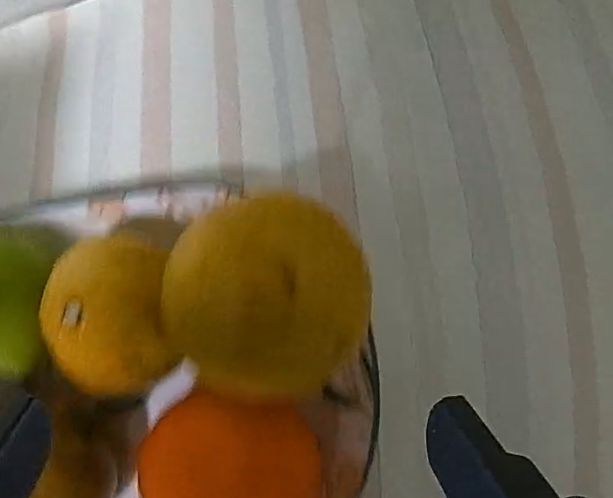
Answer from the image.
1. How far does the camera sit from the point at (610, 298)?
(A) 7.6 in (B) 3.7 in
A
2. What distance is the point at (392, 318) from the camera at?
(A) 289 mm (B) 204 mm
B
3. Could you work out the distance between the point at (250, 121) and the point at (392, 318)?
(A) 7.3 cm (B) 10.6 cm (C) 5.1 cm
B
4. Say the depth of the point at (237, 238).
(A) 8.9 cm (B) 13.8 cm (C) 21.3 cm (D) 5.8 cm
B
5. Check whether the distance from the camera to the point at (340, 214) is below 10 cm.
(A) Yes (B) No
B
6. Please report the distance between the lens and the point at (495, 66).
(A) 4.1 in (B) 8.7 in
B
